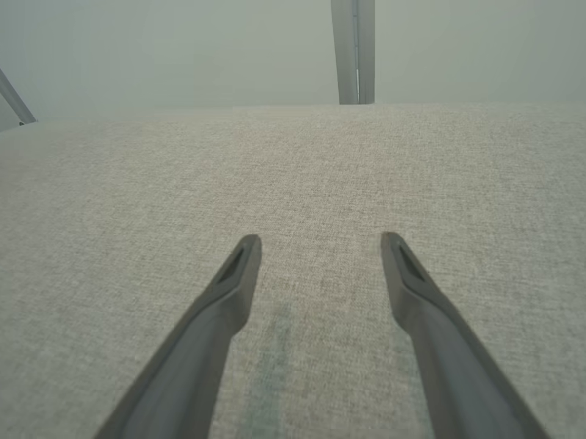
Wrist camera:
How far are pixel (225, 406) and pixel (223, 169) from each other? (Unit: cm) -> 16.0 cm
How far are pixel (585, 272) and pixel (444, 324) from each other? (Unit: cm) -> 9.7 cm
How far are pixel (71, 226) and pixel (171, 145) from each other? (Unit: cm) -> 10.7 cm
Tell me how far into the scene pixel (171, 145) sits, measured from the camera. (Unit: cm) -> 27.5 cm
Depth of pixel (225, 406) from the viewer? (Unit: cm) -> 10.5 cm
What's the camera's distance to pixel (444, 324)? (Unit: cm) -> 6.9 cm
